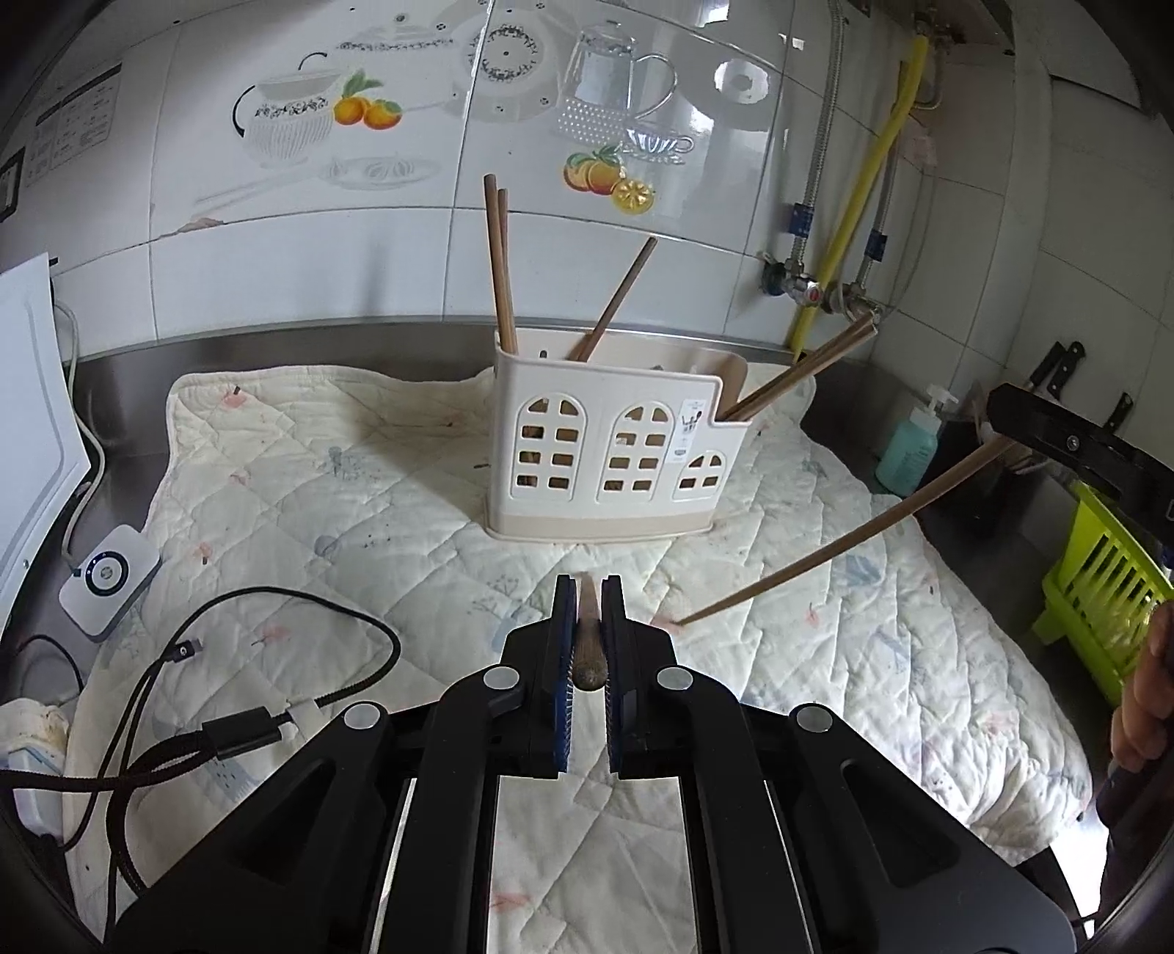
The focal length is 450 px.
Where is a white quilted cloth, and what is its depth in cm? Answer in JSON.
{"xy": [332, 481], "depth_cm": 34.0}
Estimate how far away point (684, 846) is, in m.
0.164
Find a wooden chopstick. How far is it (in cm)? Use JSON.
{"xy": [609, 312], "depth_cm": 30.9}
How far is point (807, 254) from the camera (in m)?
0.492
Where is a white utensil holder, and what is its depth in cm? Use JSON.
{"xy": [613, 448], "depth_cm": 30.3}
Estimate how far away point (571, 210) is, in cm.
38.6
